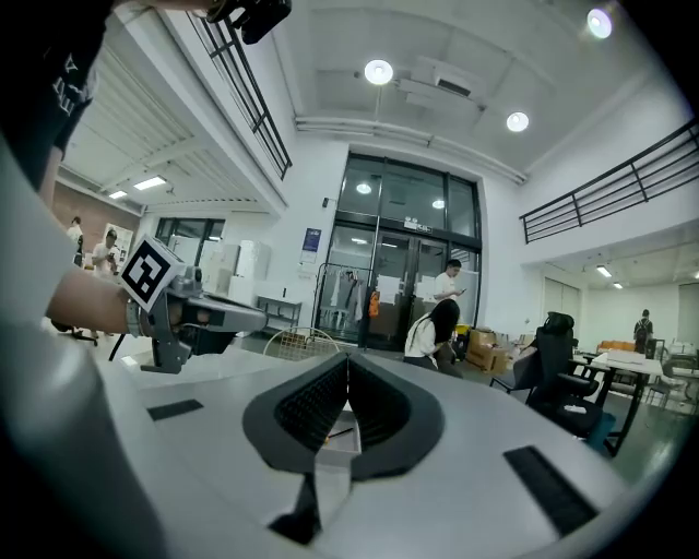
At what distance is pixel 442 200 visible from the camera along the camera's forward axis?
11.612ft

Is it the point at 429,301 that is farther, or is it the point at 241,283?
the point at 429,301

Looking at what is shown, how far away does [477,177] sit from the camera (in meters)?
3.29

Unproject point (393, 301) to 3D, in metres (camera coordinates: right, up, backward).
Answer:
(0.832, -0.550, -3.175)

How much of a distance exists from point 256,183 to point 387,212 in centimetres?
257.8

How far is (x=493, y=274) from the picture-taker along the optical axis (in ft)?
9.60

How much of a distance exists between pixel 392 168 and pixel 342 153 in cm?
126.6

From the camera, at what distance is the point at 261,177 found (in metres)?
2.13

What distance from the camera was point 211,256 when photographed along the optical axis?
2.55 meters

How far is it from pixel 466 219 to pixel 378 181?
93.08 inches

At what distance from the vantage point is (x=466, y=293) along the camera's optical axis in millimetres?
3241

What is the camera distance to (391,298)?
318.0 centimetres

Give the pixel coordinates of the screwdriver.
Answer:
(335, 433)

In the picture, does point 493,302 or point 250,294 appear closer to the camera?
point 250,294

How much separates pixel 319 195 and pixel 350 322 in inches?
100.26

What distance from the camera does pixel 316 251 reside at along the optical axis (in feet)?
9.80

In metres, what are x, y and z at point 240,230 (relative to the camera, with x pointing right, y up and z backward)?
(-2.311, 0.900, -3.034)
